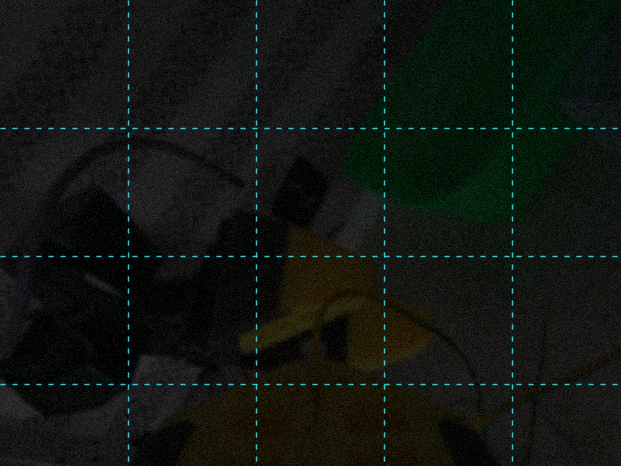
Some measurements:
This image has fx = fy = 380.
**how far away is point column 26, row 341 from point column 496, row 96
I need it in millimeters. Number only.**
544

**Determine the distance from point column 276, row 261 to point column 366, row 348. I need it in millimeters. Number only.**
107

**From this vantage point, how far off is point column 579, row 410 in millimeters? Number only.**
252

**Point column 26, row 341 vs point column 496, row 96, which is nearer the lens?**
point column 26, row 341

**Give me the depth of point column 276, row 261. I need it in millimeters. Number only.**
146

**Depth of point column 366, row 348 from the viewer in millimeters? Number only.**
225

